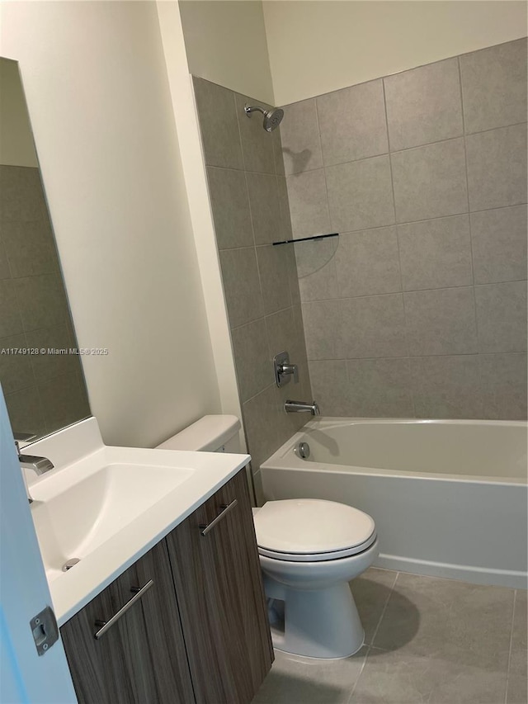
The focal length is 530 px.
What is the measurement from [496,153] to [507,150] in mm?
47

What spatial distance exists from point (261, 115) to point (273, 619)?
2.20 m

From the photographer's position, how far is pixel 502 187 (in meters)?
2.36

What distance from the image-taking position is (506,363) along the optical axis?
2.51 metres

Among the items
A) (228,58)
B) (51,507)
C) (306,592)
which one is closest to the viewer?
(51,507)

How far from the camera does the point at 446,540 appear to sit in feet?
7.00

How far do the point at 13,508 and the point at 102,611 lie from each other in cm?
48

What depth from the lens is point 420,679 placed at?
1.68m

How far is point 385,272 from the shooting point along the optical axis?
266 centimetres

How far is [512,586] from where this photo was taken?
2.04m

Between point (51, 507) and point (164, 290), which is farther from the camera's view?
point (164, 290)

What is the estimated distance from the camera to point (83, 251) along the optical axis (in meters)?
1.68

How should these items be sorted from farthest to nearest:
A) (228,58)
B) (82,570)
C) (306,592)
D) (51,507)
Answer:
(228,58), (306,592), (51,507), (82,570)

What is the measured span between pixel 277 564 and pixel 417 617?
25.3 inches

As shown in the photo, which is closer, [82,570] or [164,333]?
[82,570]

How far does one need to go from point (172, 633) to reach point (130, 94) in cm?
172

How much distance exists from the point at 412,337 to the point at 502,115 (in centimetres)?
106

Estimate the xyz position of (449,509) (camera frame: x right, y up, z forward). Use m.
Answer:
(0.73, -0.62, 2.10)

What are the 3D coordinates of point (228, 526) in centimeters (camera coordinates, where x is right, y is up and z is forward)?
(-9, -44, 135)

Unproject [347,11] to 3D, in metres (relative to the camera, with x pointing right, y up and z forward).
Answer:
(0.39, 1.57, 2.46)

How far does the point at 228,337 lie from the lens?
2.24 m

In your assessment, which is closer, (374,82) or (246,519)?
(246,519)

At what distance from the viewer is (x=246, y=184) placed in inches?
94.1
